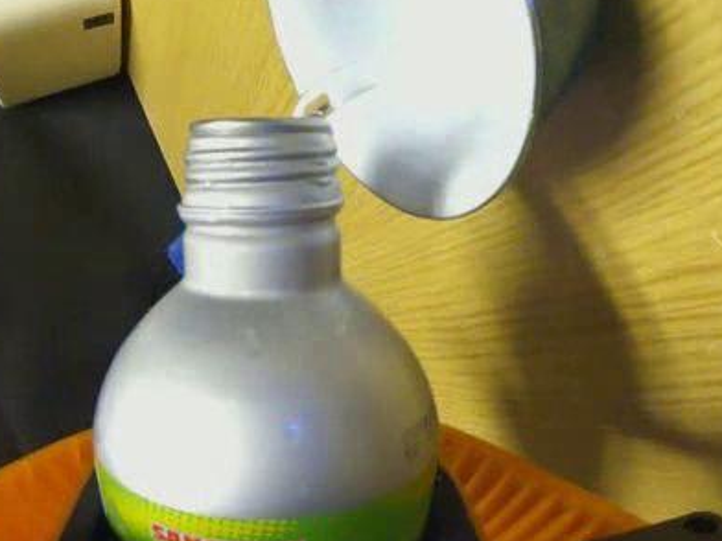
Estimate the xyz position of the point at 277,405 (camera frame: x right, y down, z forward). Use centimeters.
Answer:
(-1.1, 2.2, 7.9)

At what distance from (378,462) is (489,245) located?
0.109 m

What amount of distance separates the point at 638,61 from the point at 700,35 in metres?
0.017

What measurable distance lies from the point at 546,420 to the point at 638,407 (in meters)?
0.050

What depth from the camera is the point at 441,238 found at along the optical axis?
202 mm

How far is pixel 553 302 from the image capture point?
0.539 feet

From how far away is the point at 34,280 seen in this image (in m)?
0.474

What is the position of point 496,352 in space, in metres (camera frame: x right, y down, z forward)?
(0.048, 0.034, 0.203)

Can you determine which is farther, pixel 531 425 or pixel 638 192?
pixel 531 425

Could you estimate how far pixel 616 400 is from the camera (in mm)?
157

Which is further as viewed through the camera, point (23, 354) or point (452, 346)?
point (23, 354)

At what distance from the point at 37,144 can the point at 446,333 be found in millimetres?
483

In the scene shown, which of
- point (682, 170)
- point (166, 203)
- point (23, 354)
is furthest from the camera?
point (166, 203)

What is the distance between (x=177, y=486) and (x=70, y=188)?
1.719ft

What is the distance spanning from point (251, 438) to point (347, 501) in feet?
0.061

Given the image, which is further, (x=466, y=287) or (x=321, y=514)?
(x=466, y=287)

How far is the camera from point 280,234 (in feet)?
0.270

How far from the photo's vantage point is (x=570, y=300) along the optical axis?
15.7 centimetres

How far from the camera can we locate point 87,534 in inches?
3.24

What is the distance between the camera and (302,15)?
11.6cm

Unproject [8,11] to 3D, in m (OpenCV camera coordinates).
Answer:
(-0.289, -0.233, 0.375)

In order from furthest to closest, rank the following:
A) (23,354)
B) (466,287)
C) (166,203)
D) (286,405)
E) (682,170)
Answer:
1. (166,203)
2. (23,354)
3. (466,287)
4. (682,170)
5. (286,405)

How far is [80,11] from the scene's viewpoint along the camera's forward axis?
0.414 metres
